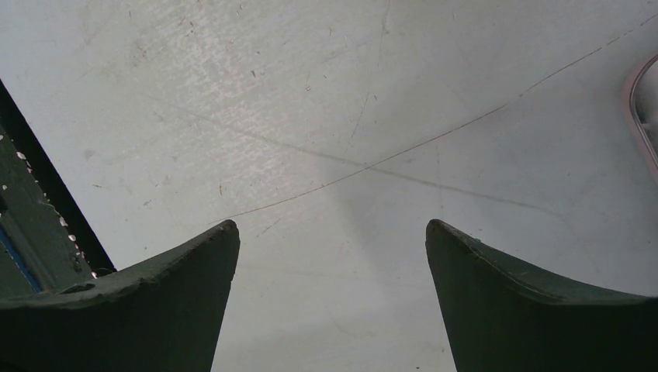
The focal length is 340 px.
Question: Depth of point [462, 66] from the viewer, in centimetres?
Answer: 16.7 centimetres

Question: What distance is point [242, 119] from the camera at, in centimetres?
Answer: 19.8 centimetres

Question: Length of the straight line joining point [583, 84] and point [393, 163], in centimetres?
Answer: 9.9 centimetres

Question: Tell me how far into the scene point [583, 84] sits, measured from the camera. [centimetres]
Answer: 15.9 centimetres

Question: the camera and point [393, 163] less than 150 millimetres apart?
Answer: no

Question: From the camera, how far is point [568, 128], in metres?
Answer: 0.166 metres

